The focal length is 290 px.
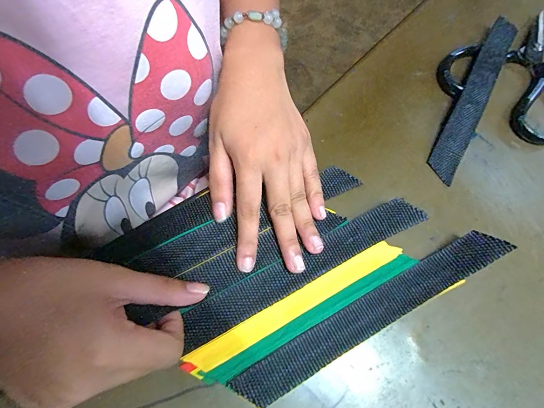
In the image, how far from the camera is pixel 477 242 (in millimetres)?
223

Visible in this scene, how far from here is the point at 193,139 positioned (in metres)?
0.282

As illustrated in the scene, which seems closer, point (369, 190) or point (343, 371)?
point (343, 371)

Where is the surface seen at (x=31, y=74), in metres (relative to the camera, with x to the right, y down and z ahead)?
(-0.129, -0.070, 0.158)

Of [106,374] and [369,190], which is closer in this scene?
[106,374]

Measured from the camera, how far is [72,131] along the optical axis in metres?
0.188

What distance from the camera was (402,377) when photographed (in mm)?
204

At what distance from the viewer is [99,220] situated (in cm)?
27.2

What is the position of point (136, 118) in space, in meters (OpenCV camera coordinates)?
(-0.097, -0.062, 0.211)

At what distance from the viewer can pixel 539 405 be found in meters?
0.202

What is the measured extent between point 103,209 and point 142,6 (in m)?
0.175

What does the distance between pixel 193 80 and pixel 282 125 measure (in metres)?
0.072

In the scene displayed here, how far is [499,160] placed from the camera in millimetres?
272

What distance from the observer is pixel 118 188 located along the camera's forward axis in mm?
264

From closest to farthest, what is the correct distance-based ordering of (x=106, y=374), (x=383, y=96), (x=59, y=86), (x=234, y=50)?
(x=106, y=374) → (x=59, y=86) → (x=234, y=50) → (x=383, y=96)

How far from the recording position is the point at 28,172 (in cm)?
18.3

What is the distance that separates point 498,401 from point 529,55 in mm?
343

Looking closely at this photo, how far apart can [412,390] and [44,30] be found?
0.307 metres

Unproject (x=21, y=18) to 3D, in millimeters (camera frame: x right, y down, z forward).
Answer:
(-121, -90, 142)

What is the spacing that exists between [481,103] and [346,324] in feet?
0.812

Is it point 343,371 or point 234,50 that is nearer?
point 343,371

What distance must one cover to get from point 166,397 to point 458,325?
0.211 meters

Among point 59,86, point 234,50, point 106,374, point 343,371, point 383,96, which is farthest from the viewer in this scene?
point 383,96
